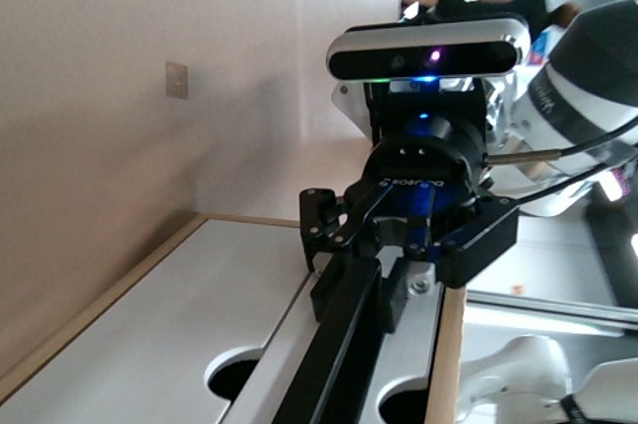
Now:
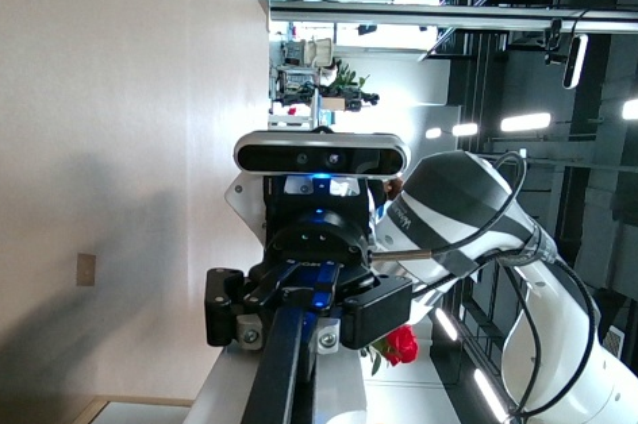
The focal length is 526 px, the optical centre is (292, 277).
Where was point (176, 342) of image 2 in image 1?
[286, 171]
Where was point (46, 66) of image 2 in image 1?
out of view
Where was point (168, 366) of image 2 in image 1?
[277, 196]
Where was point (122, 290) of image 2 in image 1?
[220, 108]
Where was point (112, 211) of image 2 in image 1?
[204, 16]
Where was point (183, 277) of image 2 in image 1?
[293, 104]
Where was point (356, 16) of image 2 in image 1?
out of view
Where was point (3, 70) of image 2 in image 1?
out of view
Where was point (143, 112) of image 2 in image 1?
out of view
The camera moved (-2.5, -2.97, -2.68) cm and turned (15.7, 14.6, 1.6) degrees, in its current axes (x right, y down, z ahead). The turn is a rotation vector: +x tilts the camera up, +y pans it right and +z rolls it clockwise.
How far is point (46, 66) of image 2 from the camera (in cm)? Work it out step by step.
In image 1: out of view, so can't triangulate
Estimated depth ≈ 31.5 cm
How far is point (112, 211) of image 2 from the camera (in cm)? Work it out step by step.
In image 1: (204, 16)
Lens distortion: small
With the camera's turn undone = (204, 16) rotated by (-15.7, -14.6, -1.6) degrees = (66, 170)
Parallax in x = 66 - 112 = -46 px
Pixels from centre = 66 - 292 = -226 px
Depth = (focal length · move right - pixels from centre · move ahead) / parallax = (526 · (-2.5) - (-226) · (-2.68)) / (-46) = (-1315 - 605.68) / (-46) = -1920.68 / (-46) = 41.8 cm
